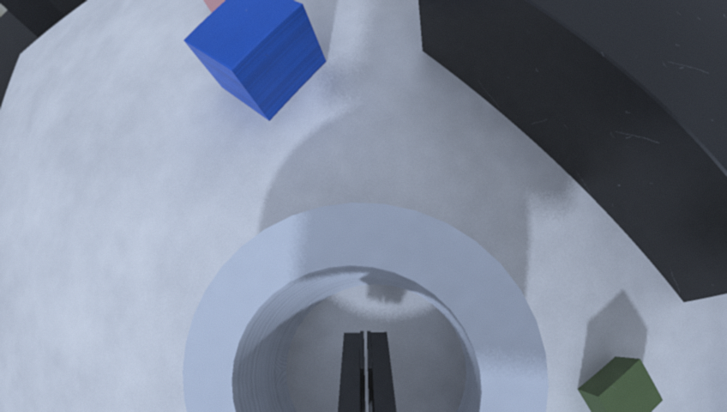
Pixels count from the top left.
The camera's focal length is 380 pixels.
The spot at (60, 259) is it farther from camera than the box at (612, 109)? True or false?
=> true
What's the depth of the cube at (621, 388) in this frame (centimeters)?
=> Roughly 10.5 centimeters.
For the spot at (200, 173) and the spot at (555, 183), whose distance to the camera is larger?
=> It would be the spot at (200, 173).
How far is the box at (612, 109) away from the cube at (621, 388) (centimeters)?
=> approx 10.0 centimeters
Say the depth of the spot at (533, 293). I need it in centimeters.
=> Somewhere near 14.3 centimeters.
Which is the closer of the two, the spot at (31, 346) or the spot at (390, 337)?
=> Looks like the spot at (390, 337).
